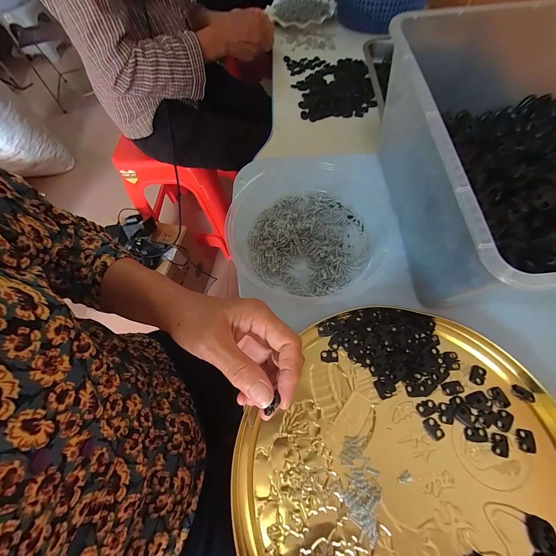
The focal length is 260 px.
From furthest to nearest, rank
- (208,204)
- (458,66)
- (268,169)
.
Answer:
(208,204) > (268,169) > (458,66)

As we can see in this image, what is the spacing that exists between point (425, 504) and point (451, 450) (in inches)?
2.00

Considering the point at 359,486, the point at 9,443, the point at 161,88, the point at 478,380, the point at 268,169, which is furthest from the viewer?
the point at 161,88

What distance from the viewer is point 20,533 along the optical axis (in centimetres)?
14.5

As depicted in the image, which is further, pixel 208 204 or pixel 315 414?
pixel 208 204

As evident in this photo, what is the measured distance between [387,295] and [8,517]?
0.326 meters

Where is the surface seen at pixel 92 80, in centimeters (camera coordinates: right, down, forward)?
(-43.7, -46.5, 60.8)

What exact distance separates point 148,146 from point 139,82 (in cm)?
19.0

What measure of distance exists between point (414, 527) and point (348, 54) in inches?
33.48

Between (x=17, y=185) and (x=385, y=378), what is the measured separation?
409 millimetres

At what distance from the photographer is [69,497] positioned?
0.592 feet

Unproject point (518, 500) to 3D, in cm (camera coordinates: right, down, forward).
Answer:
(20.2, 18.6, 21.6)

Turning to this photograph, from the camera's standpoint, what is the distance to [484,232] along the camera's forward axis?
6.38 inches

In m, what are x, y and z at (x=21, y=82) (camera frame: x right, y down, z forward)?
(-1.741, -1.330, 1.757)

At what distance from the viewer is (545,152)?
0.290 m

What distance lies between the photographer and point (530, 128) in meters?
0.318

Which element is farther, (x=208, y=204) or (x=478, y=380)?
(x=208, y=204)

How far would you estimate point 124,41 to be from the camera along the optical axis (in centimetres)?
48.3

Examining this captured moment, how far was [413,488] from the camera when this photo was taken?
0.224 metres

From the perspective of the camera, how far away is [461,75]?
312mm

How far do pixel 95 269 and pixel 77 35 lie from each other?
1.633ft

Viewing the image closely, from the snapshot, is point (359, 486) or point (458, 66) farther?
point (458, 66)

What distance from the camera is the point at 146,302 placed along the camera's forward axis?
0.238m
